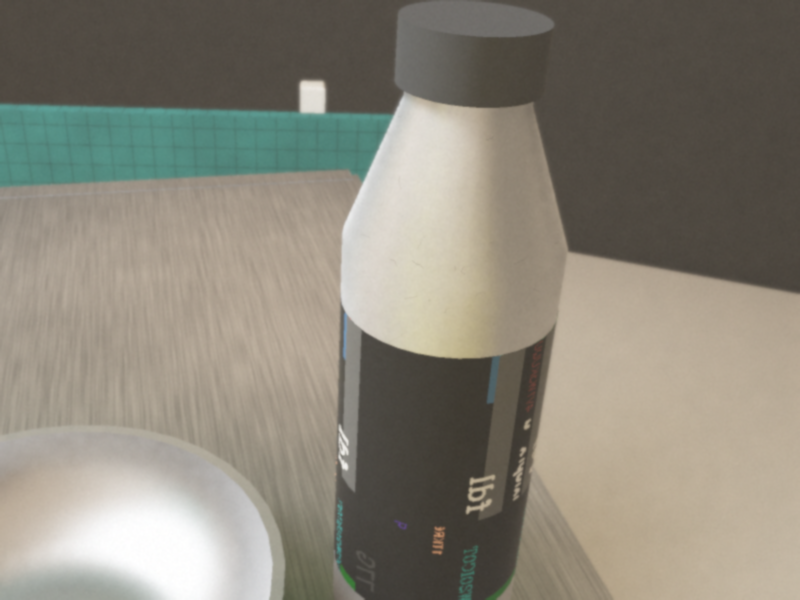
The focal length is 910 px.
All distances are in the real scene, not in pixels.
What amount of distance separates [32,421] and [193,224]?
0.522ft

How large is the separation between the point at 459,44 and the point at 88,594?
0.17m

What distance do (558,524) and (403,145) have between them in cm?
14.6

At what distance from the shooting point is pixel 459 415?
191 mm

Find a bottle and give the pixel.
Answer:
[447,313]

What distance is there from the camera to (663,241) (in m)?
3.36

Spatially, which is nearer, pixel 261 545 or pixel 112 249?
pixel 261 545

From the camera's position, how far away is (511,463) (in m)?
0.20

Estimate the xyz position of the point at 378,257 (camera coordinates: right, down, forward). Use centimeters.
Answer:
(-0.4, -0.9, 18.2)

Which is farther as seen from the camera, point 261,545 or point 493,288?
point 261,545

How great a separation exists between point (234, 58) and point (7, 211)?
10.680 feet

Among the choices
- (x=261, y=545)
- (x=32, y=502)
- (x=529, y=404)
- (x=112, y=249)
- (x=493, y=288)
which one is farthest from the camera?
(x=112, y=249)

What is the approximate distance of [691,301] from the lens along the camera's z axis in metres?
3.21

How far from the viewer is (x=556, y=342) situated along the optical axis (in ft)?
9.58

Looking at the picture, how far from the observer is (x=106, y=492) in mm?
254

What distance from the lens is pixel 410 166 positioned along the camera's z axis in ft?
0.58

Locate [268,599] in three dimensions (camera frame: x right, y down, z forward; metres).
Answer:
(-0.030, 0.068, 0.205)

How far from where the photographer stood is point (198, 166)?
1.06 metres
